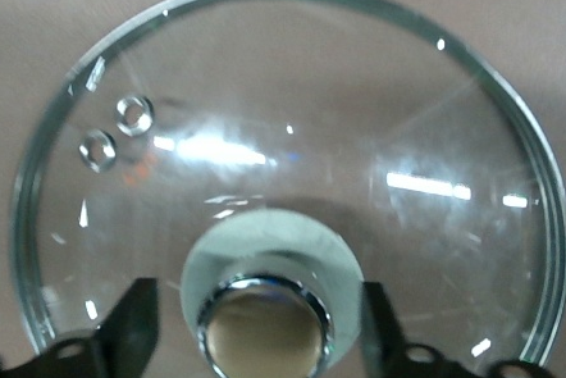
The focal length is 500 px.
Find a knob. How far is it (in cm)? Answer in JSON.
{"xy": [263, 333], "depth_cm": 14.9}
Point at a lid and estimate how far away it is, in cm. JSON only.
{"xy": [299, 114], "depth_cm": 21.2}
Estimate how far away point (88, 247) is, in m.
0.224
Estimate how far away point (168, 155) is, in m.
0.216
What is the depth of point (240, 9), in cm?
20.7
